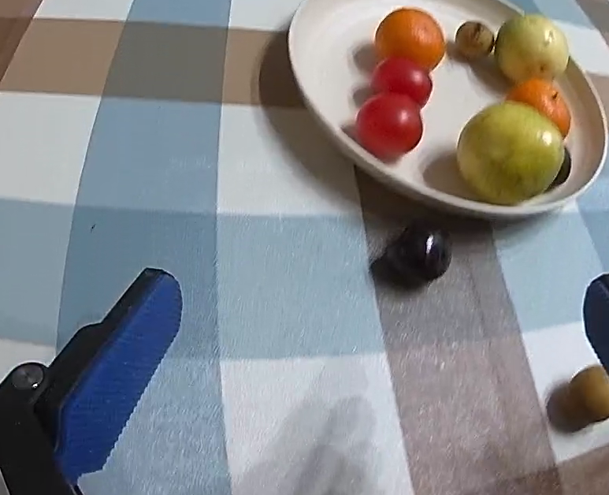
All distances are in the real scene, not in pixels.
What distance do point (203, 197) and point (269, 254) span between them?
0.162 ft

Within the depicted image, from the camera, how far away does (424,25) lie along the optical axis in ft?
0.989

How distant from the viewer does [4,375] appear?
20.1 centimetres

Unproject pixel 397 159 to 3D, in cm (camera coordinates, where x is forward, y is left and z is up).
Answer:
(29.6, -5.8, 5.5)

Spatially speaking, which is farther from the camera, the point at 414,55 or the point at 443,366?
the point at 414,55

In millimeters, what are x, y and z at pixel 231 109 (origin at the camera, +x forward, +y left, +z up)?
(300, 48, 86)

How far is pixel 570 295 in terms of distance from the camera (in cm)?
27.4

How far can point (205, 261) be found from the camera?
250 mm

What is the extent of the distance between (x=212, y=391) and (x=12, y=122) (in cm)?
20.4

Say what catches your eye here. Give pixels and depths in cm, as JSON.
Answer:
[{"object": "cream plate", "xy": [317, 35], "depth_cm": 32.5}, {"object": "small brown fruit", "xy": [475, 39], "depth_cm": 33.4}, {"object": "brown kiwi", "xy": [585, 399], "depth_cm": 22.2}]

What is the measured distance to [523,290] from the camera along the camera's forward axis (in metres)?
0.272

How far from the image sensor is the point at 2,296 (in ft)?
0.716

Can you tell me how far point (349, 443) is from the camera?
21.9 cm

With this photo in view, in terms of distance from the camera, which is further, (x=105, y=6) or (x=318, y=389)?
(x=105, y=6)

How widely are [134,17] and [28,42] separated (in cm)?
8.6

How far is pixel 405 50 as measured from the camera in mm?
305

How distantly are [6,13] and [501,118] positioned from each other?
376mm

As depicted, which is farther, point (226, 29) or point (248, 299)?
point (226, 29)
